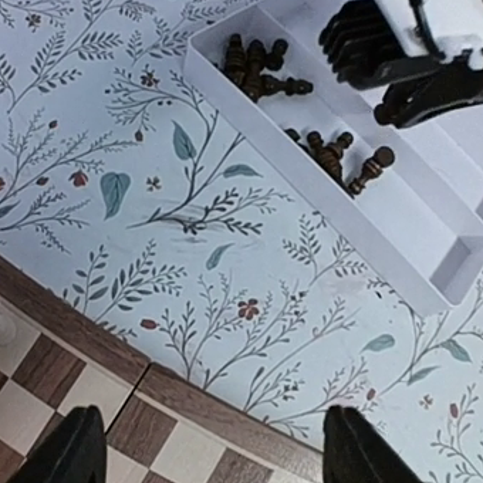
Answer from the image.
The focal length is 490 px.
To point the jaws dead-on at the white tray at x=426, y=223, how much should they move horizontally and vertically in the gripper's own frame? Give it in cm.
right: 16.2 centimeters and down: 8.9 centimeters
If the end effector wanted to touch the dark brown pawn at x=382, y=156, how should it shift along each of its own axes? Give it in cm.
right: 12.5 centimeters, down: 4.3 centimeters and forward: 25.9 centimeters
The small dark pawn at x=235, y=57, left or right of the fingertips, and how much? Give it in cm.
right: 1.5 centimeters
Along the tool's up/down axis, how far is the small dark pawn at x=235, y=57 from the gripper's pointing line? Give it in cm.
up: 1.9 centimeters
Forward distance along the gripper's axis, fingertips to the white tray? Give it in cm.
23.8 centimeters
